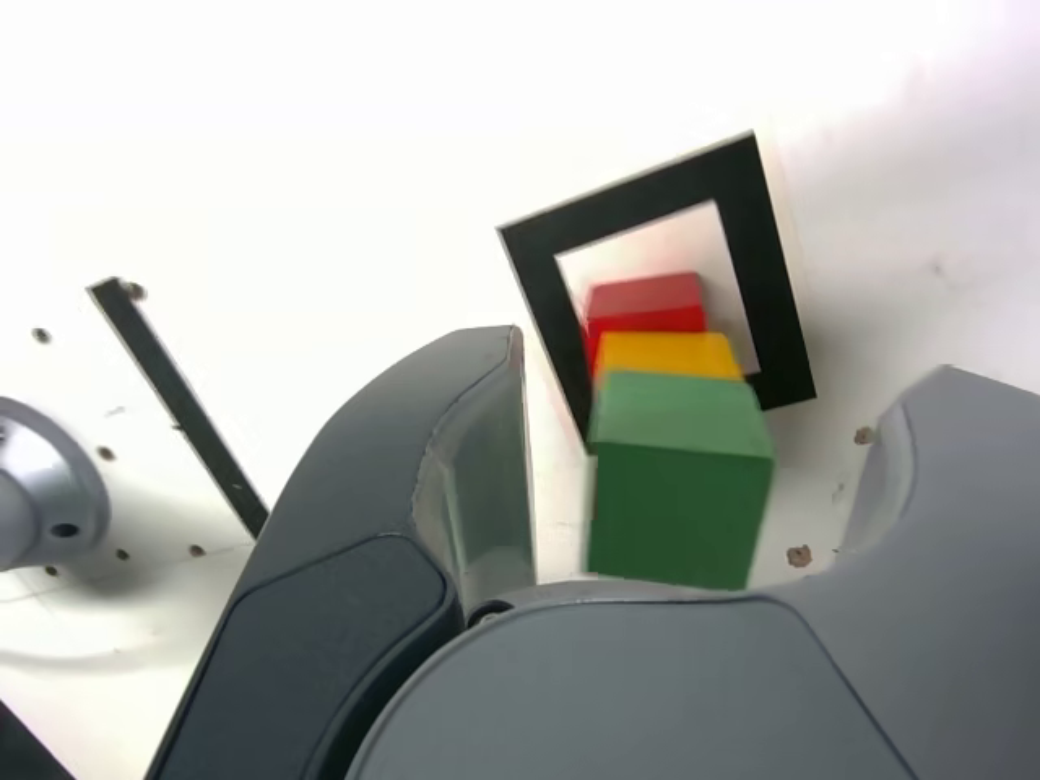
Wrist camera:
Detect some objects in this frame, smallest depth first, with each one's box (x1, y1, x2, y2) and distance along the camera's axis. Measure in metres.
- yellow cube: [595, 332, 743, 382]; 0.193 m
- red cube: [585, 271, 705, 374]; 0.212 m
- black square frame: [499, 133, 816, 439]; 0.223 m
- black strip: [88, 278, 268, 538]; 0.300 m
- gray round metal base: [0, 398, 110, 570]; 0.327 m

